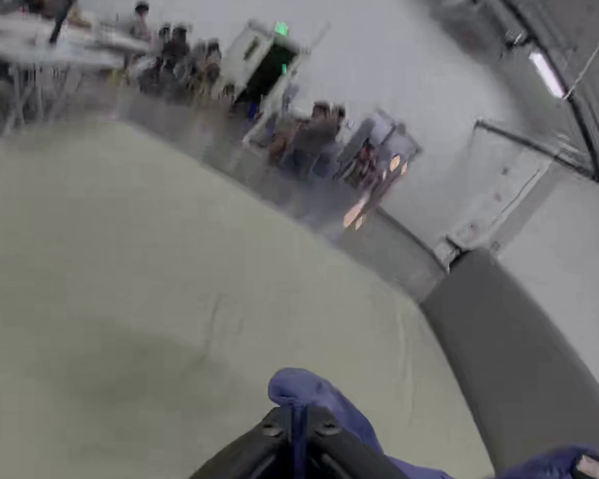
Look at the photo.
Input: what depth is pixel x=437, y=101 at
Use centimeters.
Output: Approximately 633.1 cm.
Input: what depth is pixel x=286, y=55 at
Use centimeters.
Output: Approximately 590.4 cm.
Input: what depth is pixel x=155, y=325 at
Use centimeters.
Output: Approximately 48.0 cm.
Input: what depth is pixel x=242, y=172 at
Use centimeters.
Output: Approximately 340.4 cm.
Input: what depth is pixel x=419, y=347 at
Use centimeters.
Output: Approximately 111.9 cm.
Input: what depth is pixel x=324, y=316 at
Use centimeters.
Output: Approximately 86.9 cm.
